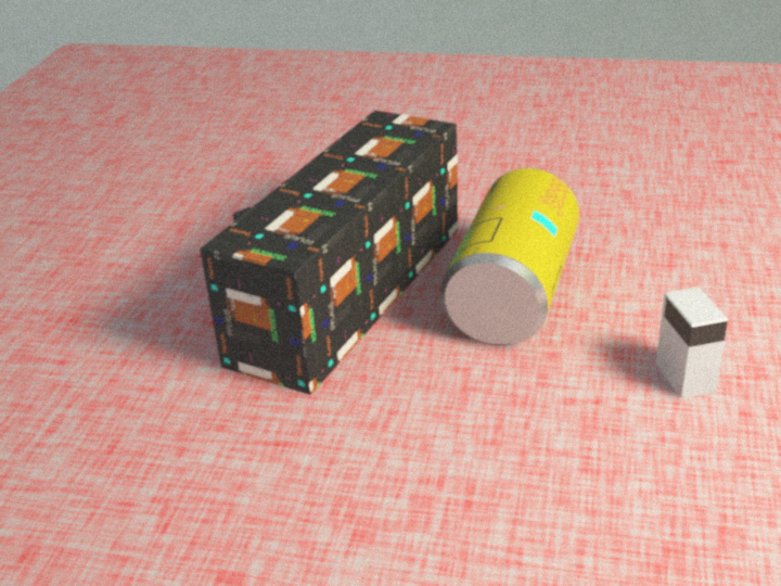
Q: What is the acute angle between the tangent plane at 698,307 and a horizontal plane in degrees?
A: about 0°
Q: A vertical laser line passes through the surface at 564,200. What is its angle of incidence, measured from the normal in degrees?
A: about 50°
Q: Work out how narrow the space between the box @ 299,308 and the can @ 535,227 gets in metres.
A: about 0.03 metres
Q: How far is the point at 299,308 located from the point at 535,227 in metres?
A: about 0.16 metres
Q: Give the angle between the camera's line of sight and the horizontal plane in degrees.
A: about 34°
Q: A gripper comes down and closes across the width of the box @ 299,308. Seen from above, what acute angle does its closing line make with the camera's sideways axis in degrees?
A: about 30°
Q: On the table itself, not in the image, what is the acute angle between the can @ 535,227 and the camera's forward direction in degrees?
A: about 20°
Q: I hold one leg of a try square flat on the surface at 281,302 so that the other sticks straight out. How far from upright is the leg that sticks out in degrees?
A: about 90°
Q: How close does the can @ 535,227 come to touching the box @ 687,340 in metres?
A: about 0.06 metres
